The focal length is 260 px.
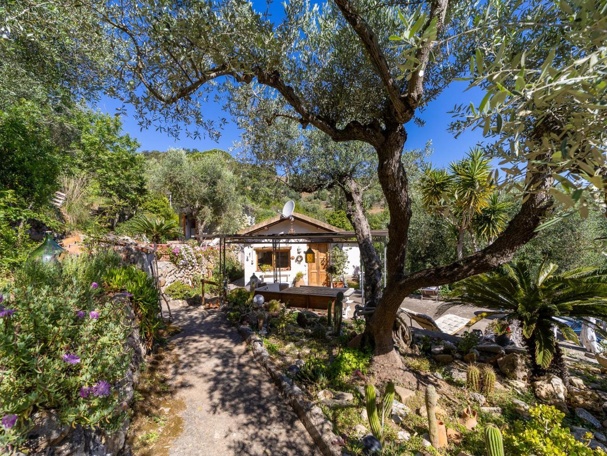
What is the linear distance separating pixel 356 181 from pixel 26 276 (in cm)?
801

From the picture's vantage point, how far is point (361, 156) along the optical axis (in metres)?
7.70

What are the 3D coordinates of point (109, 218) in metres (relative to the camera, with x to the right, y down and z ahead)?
(-11.11, -0.53, 15.14)

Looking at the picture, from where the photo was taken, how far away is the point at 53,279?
3.19 metres

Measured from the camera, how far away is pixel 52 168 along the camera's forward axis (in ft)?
18.4

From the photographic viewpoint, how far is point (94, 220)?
10579mm

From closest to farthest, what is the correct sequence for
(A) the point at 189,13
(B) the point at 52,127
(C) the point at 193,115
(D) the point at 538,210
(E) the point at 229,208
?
(D) the point at 538,210 → (A) the point at 189,13 → (C) the point at 193,115 → (B) the point at 52,127 → (E) the point at 229,208

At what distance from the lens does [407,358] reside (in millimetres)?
4990

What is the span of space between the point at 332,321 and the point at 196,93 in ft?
22.0

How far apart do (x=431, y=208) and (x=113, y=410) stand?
3.90 meters

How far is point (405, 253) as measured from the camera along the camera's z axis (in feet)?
13.5

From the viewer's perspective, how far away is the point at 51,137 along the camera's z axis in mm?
8698

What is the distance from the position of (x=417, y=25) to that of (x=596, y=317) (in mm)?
5173

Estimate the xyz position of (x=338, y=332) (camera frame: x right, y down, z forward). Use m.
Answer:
(0.89, 2.59, 6.32)

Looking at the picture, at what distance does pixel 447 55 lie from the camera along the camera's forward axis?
3.96 metres

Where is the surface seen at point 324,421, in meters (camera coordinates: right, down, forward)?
(0.29, 2.52, 3.32)

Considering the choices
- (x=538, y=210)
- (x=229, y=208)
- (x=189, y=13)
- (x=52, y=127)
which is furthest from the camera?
(x=229, y=208)

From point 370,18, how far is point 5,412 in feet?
20.3

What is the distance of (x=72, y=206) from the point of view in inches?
421

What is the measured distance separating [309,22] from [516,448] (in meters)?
7.14

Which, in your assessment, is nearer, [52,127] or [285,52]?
[285,52]

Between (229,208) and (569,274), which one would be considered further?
(229,208)

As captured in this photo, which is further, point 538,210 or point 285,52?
point 285,52
